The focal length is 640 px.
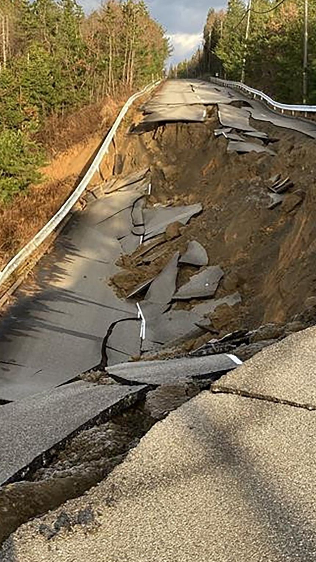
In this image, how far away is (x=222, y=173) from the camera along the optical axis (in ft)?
66.8

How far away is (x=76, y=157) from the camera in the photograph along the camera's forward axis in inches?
1247

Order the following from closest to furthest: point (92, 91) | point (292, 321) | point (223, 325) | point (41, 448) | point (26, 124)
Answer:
point (41, 448), point (292, 321), point (223, 325), point (26, 124), point (92, 91)

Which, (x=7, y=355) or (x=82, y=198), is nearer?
(x=7, y=355)

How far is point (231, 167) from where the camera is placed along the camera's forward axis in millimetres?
20096

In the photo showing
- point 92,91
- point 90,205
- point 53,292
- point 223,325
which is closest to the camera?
point 223,325

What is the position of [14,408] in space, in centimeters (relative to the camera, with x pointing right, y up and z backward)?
(-138, -124, -615)

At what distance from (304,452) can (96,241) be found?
16315 mm

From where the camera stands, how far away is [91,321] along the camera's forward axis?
47.8ft

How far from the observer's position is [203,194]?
807 inches

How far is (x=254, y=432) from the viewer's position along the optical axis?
4135mm

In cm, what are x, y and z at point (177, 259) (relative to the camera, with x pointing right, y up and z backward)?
(50, 56, -1661)

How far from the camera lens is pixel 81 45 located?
49.7 meters

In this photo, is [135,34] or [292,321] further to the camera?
[135,34]

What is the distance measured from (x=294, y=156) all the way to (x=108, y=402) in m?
13.6

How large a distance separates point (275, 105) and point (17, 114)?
54.5ft

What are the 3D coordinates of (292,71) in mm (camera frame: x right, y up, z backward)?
(7683, 11956, -36181)

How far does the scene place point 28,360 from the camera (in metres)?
12.5

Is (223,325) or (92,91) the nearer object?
(223,325)

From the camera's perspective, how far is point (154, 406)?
496 cm

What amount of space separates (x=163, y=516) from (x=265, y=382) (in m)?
1.73

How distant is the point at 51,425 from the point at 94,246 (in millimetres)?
14584

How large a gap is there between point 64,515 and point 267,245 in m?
12.5
